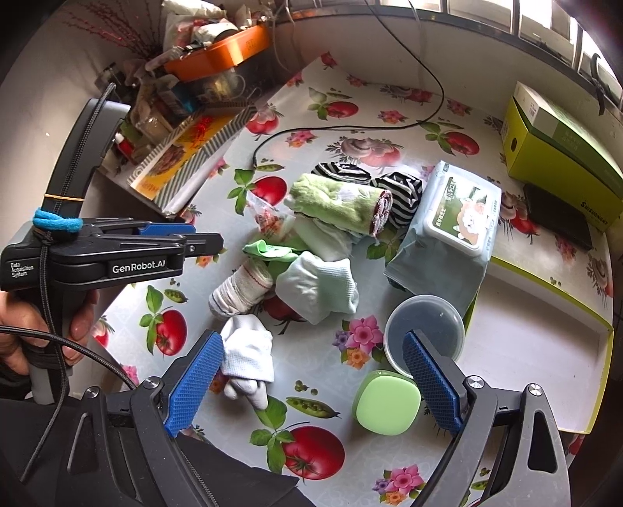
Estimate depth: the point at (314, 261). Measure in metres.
~0.231 m
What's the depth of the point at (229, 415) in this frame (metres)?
~0.230 m
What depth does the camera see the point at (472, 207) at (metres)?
~0.199 m
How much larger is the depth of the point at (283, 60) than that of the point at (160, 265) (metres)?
~0.330 m
